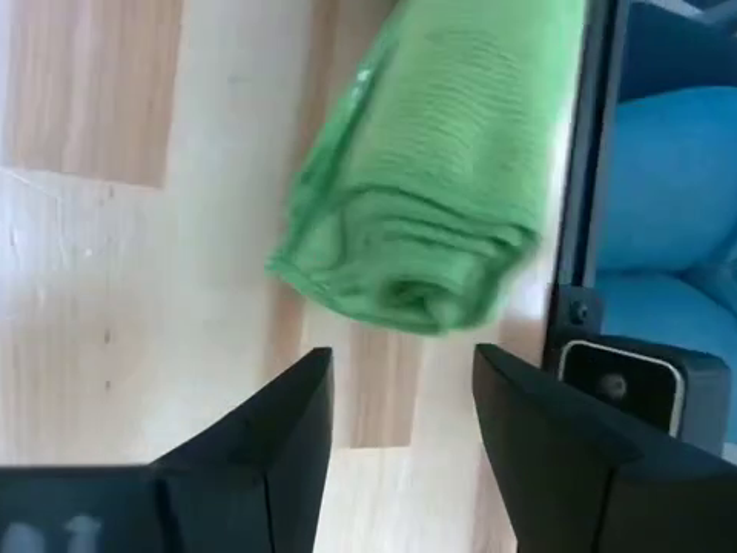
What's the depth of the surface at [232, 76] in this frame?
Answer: Around 145 mm
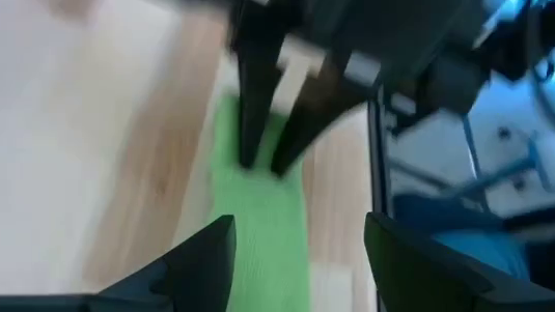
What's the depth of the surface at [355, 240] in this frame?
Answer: Around 244 mm
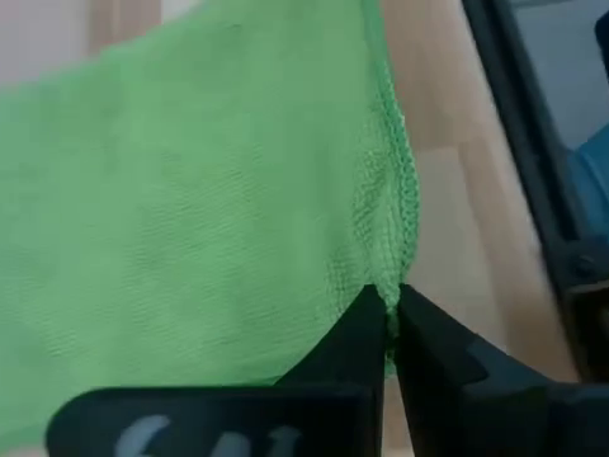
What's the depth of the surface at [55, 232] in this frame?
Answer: Around 187 mm
